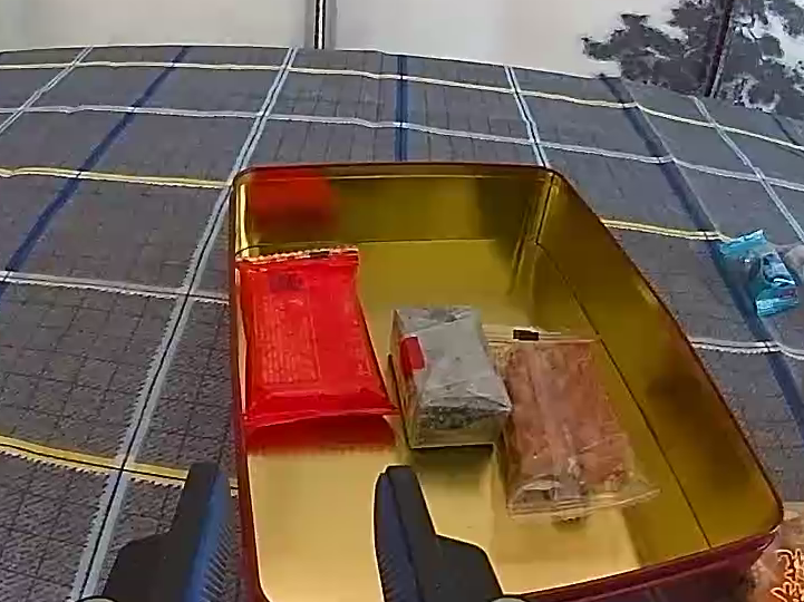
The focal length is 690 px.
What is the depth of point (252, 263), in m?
0.336
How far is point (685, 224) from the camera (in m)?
0.413
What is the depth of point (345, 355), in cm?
28.8
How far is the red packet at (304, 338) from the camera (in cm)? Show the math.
Actual span ≈ 5.3 cm
Endpoints: (246, 346), (367, 330)
Span in pixels = √((367 - 246)² + (346 - 330)²) = 122 px
Depth = focal length × actual span / span in pixels = 690 × 5.3 / 122 = 30.0 cm
